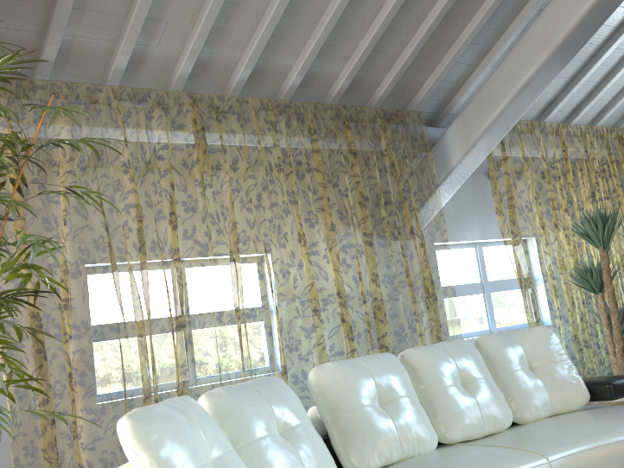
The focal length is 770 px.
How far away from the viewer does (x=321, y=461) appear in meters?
2.68

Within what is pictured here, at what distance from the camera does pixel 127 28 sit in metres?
4.46

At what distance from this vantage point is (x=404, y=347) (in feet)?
35.1

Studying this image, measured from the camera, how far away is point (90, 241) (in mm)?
9836

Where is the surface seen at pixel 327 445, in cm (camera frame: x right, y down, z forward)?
(6, 79, 291)

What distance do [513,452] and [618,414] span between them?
28.4 inches

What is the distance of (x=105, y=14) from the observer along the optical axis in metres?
4.39

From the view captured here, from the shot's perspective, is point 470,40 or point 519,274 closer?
point 470,40

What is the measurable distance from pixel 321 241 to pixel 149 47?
19.4ft

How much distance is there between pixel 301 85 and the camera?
5550 mm

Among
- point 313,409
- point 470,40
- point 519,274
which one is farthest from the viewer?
point 519,274

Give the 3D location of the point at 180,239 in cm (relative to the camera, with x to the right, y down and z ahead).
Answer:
(-173, 7, 1020)

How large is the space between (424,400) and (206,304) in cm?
702

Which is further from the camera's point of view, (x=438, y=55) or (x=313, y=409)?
(x=438, y=55)

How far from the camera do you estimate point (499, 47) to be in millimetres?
5994

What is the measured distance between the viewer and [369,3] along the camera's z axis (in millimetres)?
5110

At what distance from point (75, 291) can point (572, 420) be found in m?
7.56

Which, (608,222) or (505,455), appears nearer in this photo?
(505,455)

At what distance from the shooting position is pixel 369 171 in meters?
11.2

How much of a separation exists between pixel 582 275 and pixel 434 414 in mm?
2888

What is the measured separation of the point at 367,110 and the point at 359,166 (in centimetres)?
88

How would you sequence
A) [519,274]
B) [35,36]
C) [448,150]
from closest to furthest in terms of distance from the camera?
[35,36]
[448,150]
[519,274]

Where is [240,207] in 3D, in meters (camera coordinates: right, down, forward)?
(-0.97, -0.36, 10.46)
